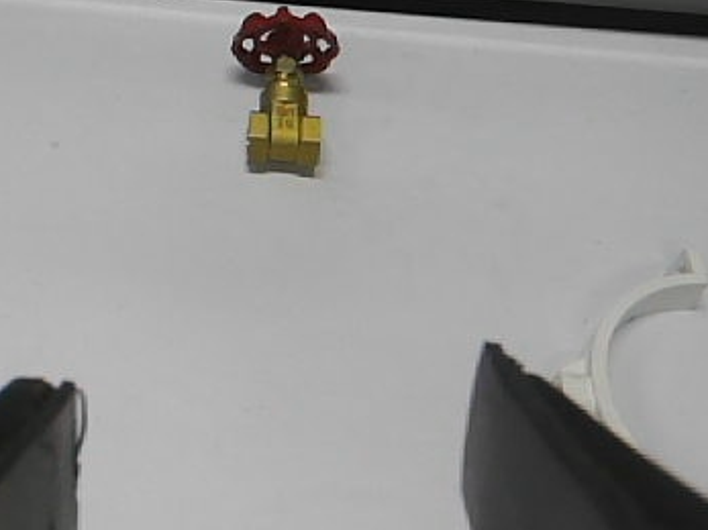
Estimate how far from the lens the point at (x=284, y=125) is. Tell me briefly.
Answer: Roughly 18.0 inches from the viewpoint.
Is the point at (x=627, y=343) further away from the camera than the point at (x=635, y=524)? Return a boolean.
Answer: True
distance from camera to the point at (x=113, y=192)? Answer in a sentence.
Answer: The point at (x=113, y=192) sits about 17.6 inches away.
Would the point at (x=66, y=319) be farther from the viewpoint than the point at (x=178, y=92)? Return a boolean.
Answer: False
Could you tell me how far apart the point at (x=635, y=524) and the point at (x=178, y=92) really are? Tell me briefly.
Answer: Estimated: 17.0 inches.
